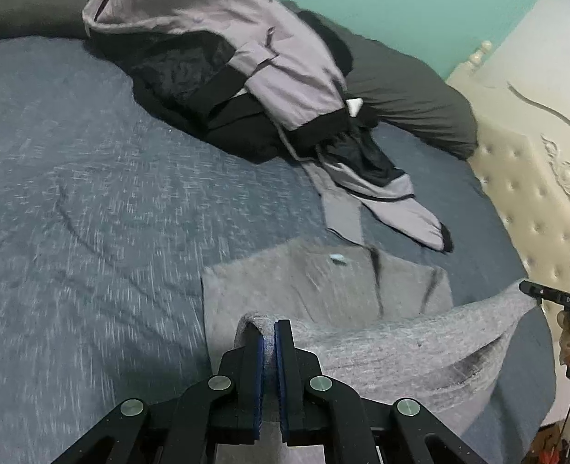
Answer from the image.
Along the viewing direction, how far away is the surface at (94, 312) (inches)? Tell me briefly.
Roughly 7.9 inches from the viewpoint.
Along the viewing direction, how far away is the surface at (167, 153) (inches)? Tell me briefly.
Roughly 13.3 inches from the viewpoint.
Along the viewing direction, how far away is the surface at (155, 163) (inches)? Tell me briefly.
Roughly 12.6 inches from the viewpoint.
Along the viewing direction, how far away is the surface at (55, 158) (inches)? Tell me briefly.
Roughly 9.8 inches from the viewpoint.
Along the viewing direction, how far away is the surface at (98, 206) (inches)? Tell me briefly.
Roughly 10.0 inches from the viewpoint.
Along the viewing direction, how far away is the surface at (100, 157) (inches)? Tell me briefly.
Roughly 11.1 inches from the viewpoint.
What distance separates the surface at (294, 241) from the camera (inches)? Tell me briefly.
13.7 inches or so.
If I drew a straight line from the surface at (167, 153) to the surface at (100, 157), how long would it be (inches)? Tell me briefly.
roughly 3.5 inches
